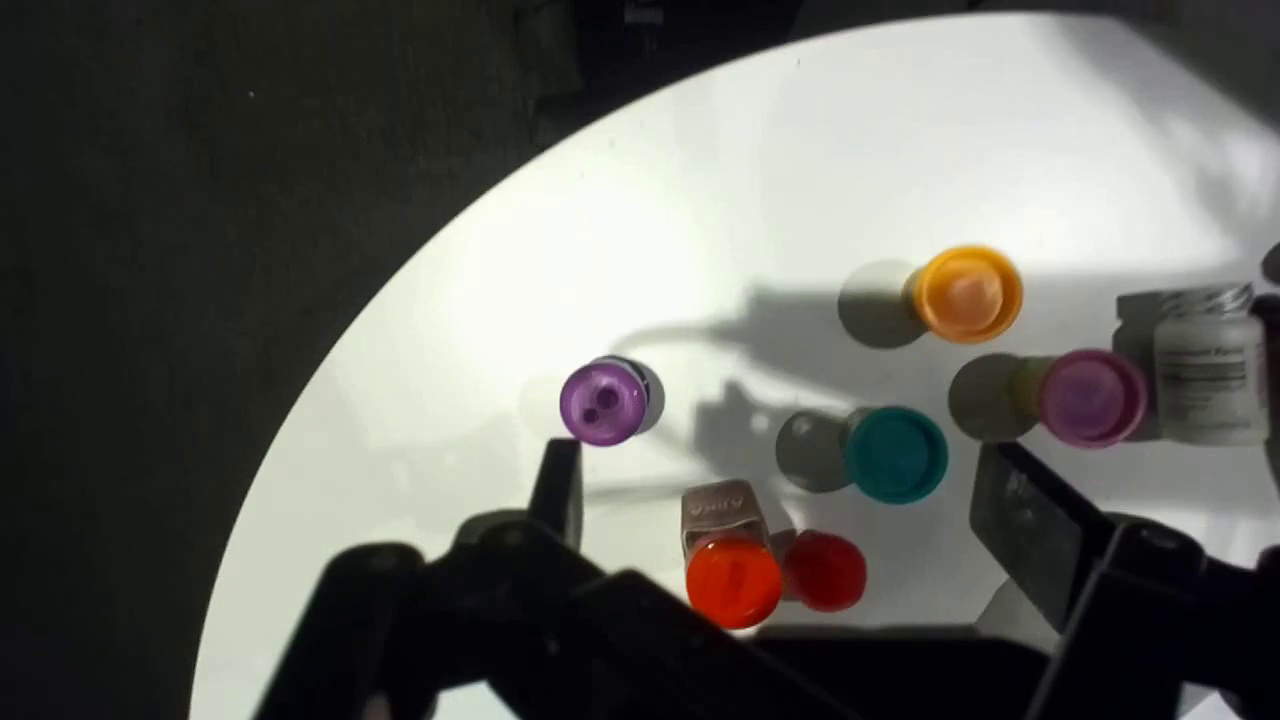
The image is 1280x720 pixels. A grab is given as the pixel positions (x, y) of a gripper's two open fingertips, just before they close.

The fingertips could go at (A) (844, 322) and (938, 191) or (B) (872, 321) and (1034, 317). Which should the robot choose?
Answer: B

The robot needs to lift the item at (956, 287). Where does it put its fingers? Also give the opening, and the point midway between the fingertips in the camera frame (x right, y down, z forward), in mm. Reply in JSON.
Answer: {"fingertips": [[949, 233], [955, 359]], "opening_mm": 68, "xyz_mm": [166, -36, 394]}

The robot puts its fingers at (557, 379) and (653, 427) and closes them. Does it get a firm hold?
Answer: Yes

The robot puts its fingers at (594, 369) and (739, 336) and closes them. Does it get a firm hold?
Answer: No

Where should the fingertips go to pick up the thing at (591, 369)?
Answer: [[566, 355], [652, 439]]

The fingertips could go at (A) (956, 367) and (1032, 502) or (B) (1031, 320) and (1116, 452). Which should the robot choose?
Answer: B

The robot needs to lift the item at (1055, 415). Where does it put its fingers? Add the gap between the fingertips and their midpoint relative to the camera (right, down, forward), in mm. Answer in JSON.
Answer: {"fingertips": [[1049, 457], [1082, 330]], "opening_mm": 70, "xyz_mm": [226, 16, 393]}

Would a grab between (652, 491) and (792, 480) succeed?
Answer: No

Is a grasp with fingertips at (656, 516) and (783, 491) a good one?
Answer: No

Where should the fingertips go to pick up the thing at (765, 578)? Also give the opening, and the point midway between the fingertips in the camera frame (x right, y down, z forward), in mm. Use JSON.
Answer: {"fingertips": [[665, 568], [793, 550]], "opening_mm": 65, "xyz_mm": [43, 98, 365]}

